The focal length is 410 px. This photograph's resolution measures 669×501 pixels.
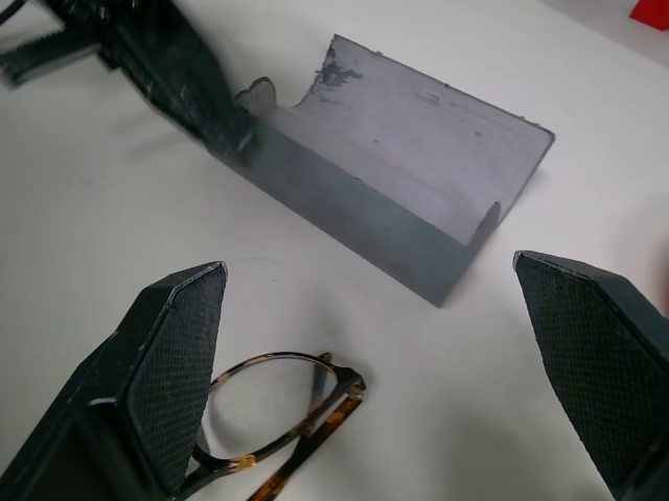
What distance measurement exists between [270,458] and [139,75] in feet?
0.518

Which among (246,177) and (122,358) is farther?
(246,177)

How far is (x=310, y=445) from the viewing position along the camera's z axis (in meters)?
0.146

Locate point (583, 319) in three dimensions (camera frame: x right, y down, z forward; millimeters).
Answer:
(47, 13, 75)

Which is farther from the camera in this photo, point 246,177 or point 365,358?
point 246,177

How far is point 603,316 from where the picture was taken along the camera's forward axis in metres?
0.069

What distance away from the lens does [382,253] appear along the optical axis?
19.9cm

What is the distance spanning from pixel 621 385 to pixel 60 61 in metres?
0.212

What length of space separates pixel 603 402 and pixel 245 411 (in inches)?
4.64

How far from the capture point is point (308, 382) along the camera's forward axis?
160 mm

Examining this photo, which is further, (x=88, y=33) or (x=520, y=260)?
(x=88, y=33)

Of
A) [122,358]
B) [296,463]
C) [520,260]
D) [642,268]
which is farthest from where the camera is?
[642,268]

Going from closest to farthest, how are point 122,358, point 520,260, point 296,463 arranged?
point 122,358 < point 520,260 < point 296,463

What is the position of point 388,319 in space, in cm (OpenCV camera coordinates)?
(2.6, 3.0, 17.9)

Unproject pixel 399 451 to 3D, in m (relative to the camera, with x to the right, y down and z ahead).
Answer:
(0.025, 0.072, 0.145)

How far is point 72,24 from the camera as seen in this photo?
0.548ft

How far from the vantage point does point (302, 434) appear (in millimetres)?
147

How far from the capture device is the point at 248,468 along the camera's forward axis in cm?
13.9

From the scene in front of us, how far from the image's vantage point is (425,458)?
143 mm

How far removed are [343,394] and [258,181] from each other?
121 millimetres

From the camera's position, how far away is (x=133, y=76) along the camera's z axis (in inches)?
6.73

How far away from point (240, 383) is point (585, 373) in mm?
119
